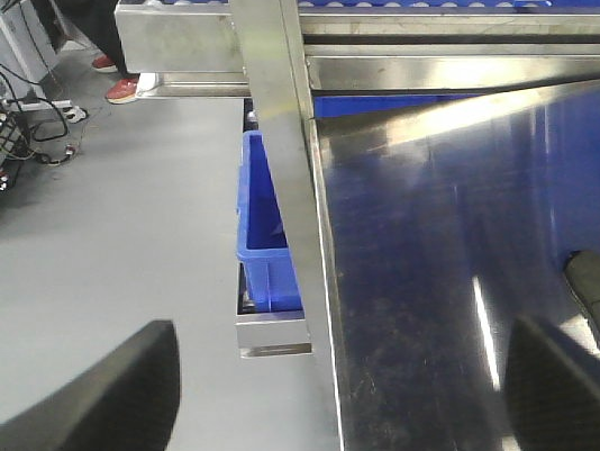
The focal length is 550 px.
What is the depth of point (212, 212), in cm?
167.9
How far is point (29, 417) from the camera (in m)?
0.088
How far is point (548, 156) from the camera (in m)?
0.542
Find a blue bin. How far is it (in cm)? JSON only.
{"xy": [263, 252], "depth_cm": 89.2}
